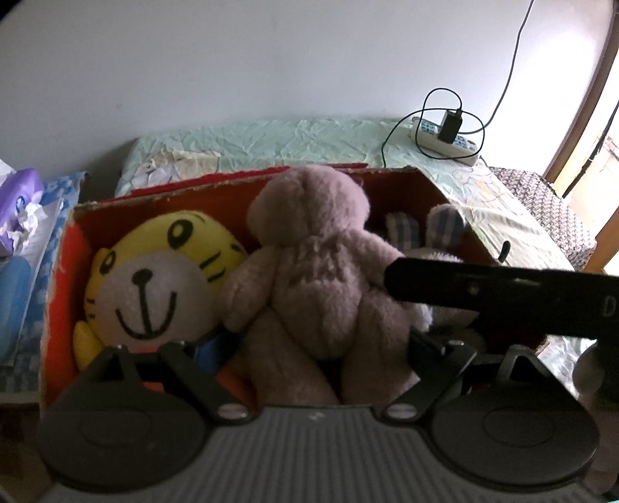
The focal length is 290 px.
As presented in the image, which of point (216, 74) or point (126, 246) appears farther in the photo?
point (216, 74)

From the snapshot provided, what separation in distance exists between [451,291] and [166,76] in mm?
562

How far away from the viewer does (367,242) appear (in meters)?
0.136

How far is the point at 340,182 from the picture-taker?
0.140 m

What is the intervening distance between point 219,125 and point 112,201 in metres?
0.424

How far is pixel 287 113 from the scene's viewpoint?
554 mm

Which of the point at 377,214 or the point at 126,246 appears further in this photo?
the point at 377,214

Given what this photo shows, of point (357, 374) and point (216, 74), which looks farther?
point (216, 74)

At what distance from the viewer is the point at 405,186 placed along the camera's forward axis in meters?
0.250

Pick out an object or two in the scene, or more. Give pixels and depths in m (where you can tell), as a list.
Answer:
- green sheet (271, 143): 0.481 m
- pink teddy bear (321, 271): 0.126 m
- black bar (503, 298): 0.083 m
- red cardboard box (62, 271)
- yellow tiger plush (155, 279): 0.127 m
- purple tissue pack (19, 205)

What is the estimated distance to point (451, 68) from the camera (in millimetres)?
561

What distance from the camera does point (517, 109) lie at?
726mm

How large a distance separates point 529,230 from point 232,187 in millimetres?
545

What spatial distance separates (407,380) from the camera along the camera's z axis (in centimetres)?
11.2

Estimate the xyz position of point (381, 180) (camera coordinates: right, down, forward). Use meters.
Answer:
(0.054, -0.067, 0.238)

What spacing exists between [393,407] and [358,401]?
58mm

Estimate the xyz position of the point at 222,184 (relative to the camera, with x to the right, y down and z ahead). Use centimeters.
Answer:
(-6.6, -5.1, 18.6)

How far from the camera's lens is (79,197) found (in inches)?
13.98
